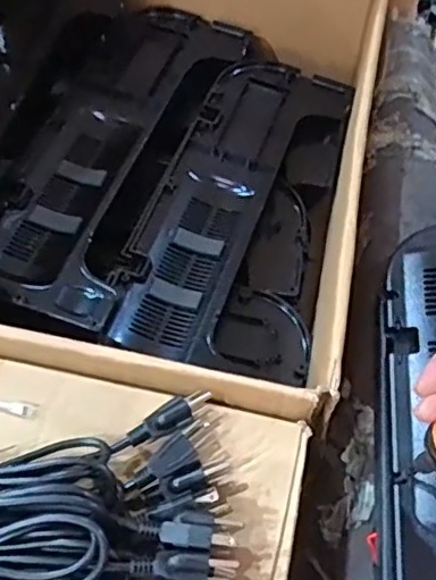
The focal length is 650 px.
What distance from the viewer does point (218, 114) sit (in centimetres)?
81.8

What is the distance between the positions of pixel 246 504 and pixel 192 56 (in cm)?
59.1

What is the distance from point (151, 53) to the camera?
2.754 feet

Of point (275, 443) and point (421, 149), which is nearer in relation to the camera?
point (275, 443)

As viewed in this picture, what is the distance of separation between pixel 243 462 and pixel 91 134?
449mm

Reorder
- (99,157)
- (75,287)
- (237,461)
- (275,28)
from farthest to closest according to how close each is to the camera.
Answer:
(275,28) > (99,157) > (75,287) > (237,461)

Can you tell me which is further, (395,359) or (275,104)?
(275,104)

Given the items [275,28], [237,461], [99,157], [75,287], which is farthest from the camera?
[275,28]

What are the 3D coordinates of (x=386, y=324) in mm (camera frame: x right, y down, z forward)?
(146, 30, 563)

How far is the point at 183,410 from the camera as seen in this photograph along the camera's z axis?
48.7 centimetres

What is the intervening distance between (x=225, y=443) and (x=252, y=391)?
0.153 ft

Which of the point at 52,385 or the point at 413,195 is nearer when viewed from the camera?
the point at 52,385

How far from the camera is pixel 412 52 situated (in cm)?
78.6

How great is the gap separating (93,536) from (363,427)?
0.257 m

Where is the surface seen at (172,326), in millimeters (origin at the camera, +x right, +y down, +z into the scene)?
(-47, 38, 671)

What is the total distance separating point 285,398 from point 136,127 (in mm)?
424

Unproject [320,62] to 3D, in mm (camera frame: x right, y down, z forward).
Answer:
(138, -304, 889)

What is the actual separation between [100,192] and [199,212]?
0.112 m

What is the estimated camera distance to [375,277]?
0.641 meters

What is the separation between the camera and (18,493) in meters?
0.432

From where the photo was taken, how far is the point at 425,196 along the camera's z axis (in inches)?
27.04

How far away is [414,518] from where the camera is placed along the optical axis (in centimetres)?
47.7

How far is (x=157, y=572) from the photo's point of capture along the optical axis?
418mm
